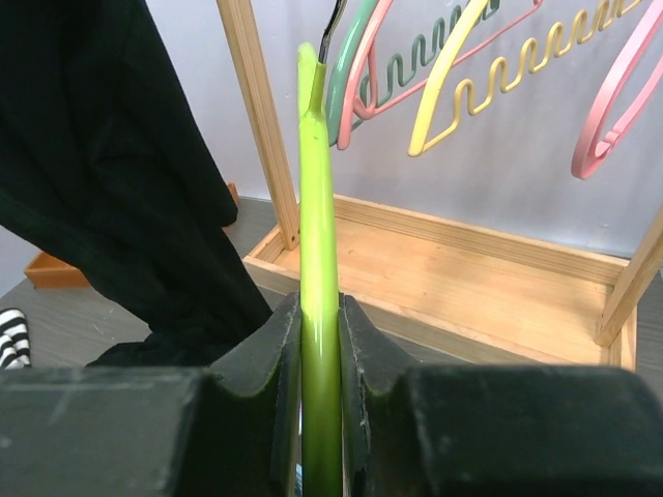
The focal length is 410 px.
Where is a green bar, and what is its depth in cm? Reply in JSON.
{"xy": [321, 359], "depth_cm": 11.1}
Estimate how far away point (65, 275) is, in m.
0.741
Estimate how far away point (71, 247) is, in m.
0.253
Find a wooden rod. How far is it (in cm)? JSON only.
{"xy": [288, 220], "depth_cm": 73.3}
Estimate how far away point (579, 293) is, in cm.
62.6
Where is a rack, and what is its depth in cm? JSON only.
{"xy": [478, 294], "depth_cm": 64.5}
